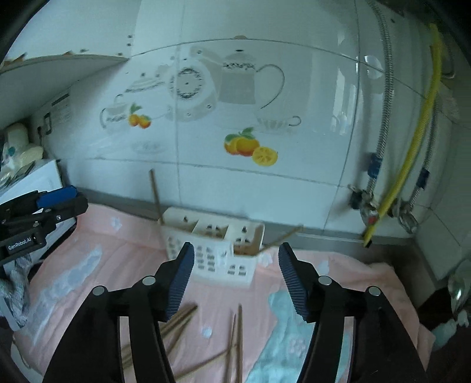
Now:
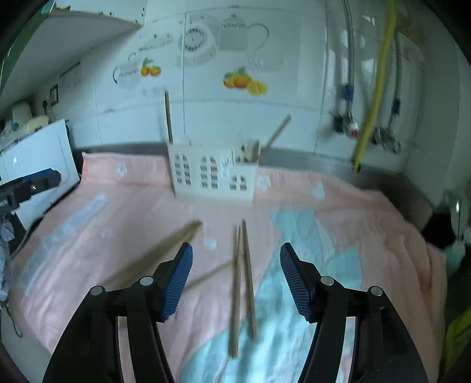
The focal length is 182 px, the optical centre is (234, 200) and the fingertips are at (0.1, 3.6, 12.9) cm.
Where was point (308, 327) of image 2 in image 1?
out of view
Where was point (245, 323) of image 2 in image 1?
out of view
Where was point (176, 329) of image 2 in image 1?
out of view
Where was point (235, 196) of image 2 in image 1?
[233, 279]
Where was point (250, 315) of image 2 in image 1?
out of view
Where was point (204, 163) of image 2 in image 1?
[200, 251]
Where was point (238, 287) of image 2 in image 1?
[228, 377]
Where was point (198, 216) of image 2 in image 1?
[194, 297]
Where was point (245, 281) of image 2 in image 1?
[235, 371]
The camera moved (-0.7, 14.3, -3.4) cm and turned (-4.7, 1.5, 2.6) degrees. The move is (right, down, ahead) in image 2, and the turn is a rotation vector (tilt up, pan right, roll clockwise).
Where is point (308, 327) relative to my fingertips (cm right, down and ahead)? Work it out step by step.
Match in image 1: out of view, so can't triangulate
Depth ≈ 18.8 cm
Right of the camera ≈ 10.2 cm
Down from the camera ≈ 17.5 cm
Offset = (right, down, depth) - fingertips = (10.2, 17.5, 18.8) - (0.1, 3.6, 12.9) = (10.1, 13.9, 5.9) cm
Between the fingers? no
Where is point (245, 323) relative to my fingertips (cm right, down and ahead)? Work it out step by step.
Match in image 1: out of view, so can't triangulate
Depth ≈ 20.0 cm
Right of the camera ≈ 1.4 cm
Down from the camera ≈ 16.4 cm
Offset = (right, down, depth) - fingertips = (1.4, 16.4, 20.0) - (0.1, 3.6, 12.9) = (1.3, 12.8, 7.1) cm
Between the fingers? no
